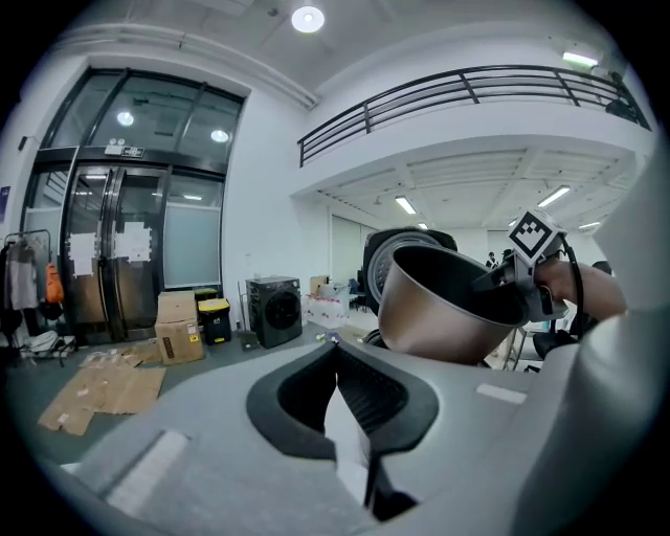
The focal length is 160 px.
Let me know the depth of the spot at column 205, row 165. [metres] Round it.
1.87 m
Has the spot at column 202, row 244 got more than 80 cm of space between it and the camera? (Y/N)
Y
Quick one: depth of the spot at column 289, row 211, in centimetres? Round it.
290 cm
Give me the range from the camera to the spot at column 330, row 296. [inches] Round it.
127 in
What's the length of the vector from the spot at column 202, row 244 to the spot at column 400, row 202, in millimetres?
3644 mm
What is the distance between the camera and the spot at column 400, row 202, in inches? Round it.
115 in
